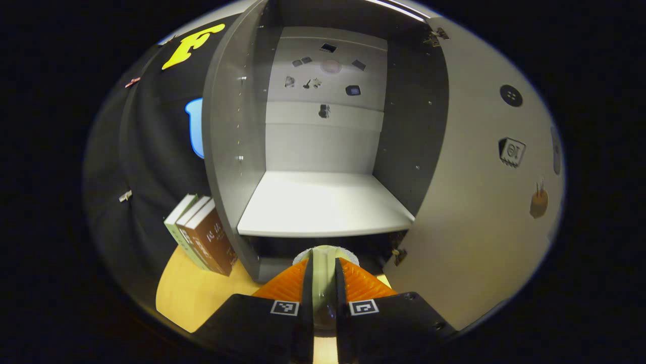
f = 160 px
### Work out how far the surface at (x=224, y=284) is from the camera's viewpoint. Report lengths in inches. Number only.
14.3

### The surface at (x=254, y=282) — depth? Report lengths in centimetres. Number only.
40.3

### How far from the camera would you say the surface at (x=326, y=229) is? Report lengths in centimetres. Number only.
26.5

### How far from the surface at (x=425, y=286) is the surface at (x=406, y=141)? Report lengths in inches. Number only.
14.5

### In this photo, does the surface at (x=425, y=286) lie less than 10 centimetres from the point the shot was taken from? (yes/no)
no

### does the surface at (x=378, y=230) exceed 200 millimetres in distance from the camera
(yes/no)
yes

